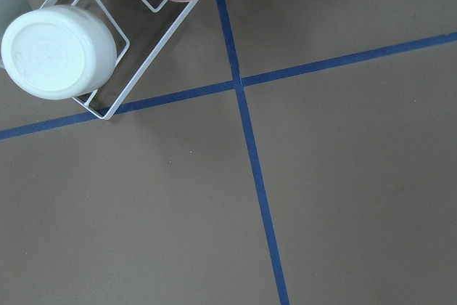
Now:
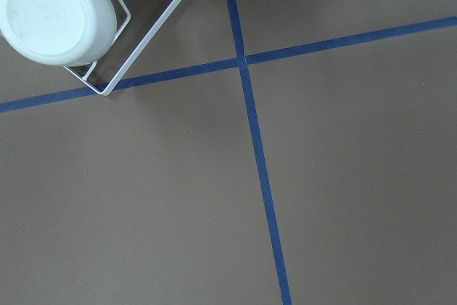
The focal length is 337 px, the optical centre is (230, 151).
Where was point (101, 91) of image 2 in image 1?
[102, 116]
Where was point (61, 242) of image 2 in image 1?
[66, 263]
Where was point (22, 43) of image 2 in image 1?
[26, 81]
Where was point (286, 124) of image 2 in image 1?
[283, 143]
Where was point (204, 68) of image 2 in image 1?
[201, 91]
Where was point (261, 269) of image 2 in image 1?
[262, 286]
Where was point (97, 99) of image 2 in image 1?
[99, 123]
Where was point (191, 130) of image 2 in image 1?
[190, 151]
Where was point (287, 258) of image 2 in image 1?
[287, 274]
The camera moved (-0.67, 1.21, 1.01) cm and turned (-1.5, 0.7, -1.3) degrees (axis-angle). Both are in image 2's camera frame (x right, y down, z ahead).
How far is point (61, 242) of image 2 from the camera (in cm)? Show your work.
Match in image 1: (66, 263)
Lens distortion: small
Corrected for the turn = (66, 263) rotated by (1.5, -0.7, 1.3) degrees = (60, 250)
Disparity in y = 250 - 242 = 8 px, too small to triangulate
Estimated depth ~ 37.6 cm
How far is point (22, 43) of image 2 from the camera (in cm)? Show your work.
Match in image 1: (26, 81)
Lens distortion: small
Corrected for the turn = (26, 81) rotated by (1.5, -0.7, 1.3) degrees = (21, 66)
Disparity in y = 66 - 43 = 23 px
Pixels from centre = 66 - 151 = -85 px
Depth = (focal length * move down - pixels from centre * move ahead) / disparity = (337 * 1.21 - (-85) * 1.01) / 23 = (407.77 - (-85.85)) / 23 = 493.62 / 23 = 21.5 cm
